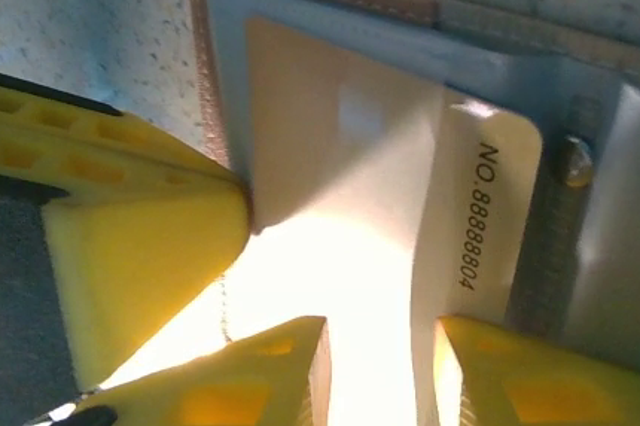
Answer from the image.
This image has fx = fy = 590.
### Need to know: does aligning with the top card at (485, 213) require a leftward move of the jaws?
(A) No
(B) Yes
(A) No

